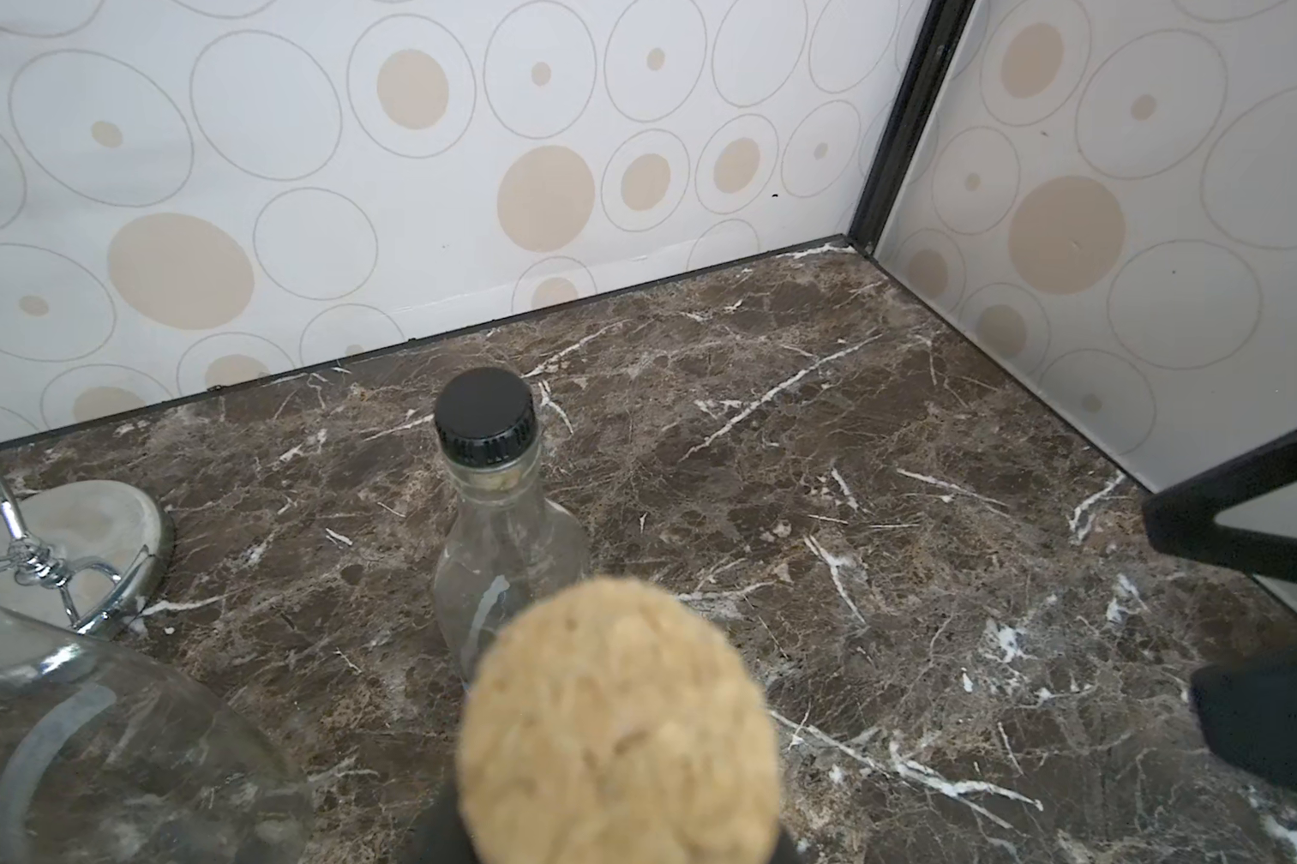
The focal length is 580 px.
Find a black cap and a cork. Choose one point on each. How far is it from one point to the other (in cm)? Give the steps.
Black cap: at (483, 405), depth ≈ 16.4 cm
Cork: at (615, 745), depth ≈ 5.3 cm
Gap in the image plane ≈ 4.6 cm
Depth gap = 16.4 - 5.3 = 11.1 cm
Distance = √(gap in the image plane² + depth gap²) = √(4.6² + 11.1²) = 12.0 cm
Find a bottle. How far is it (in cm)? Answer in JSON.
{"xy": [518, 544], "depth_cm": 19.6}
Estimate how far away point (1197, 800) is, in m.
0.34
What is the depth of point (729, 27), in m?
0.54
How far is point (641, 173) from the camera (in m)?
0.61
